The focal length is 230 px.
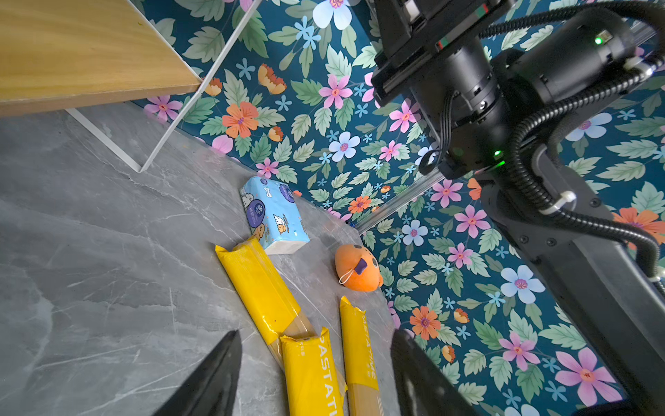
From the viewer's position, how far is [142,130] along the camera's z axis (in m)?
0.38

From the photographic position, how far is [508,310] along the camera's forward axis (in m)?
0.60

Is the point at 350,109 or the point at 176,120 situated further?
the point at 350,109

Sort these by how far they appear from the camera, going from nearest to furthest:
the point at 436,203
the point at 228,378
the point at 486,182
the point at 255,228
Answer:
the point at 228,378, the point at 486,182, the point at 255,228, the point at 436,203

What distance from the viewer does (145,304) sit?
0.26 metres

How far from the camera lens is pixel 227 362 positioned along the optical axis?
79mm

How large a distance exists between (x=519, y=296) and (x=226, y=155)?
0.80 m

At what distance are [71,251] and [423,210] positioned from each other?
2.792ft

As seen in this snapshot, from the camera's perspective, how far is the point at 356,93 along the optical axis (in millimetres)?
525

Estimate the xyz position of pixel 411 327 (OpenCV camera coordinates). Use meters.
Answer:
(0.296, 0.348, 0.737)

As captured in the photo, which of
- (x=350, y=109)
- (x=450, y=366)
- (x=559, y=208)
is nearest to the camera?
(x=559, y=208)

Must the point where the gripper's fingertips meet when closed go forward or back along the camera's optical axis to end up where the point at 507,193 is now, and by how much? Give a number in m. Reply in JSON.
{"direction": "forward", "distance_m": 0.099}

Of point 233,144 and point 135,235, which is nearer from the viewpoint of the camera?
point 135,235

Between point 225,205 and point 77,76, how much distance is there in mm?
286

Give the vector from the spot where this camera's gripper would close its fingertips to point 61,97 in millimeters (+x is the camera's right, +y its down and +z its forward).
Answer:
(-154, -115, 46)

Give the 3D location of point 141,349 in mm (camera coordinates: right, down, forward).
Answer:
(-178, 129, 232)

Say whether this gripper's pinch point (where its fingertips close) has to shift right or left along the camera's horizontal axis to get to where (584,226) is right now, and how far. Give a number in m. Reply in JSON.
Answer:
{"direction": "right", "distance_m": 0.190}

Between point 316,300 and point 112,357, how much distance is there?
1.071 feet

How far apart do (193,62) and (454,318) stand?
2.801 ft

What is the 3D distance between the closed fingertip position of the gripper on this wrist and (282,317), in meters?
0.28

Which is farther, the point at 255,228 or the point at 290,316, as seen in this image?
the point at 255,228

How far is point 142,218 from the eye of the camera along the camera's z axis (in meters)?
0.30

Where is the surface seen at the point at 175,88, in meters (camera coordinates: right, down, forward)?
(-0.143, -0.115, 0.233)

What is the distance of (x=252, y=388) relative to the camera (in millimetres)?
294

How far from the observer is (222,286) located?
0.34 meters

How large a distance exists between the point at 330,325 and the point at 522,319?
50.1cm

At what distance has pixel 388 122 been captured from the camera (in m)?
0.61
